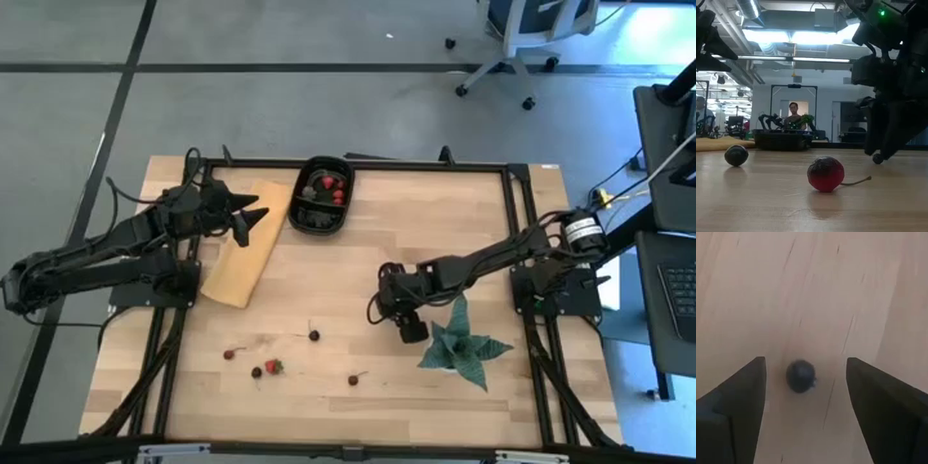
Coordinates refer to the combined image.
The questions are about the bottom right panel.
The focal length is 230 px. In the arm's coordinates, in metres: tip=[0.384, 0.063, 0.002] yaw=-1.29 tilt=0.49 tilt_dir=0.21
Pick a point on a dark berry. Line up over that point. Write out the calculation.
Dark berry: at (800, 376)
Spot straight below the gripper: (802, 372)
Offset right in the picture ≈ -0.001 m
Offset up in the picture ≈ -0.002 m
Picture right, in the arm's axes = (cos(yaw), sin(yaw)) = (cos(-1.29), sin(-1.29)) = (0.277, -0.961)
Picture up, in the arm's axes = (-sin(yaw), cos(yaw)) = (0.961, 0.277)
Move = offset right × picture right + offset up × picture up = -0.001 × (0.277, -0.961) + (-0.002) × (0.961, 0.277) = (-0.002, 0.000) m
Target = tip + move = (0.384, 0.063) + (-0.002, 0.000) = (0.382, 0.063) m
Length of the move = √((-0.002)² + 0.000²) = 0.002 m
Lined up before the move (within 0.02 m)? 0.002 < 0.02, so yes
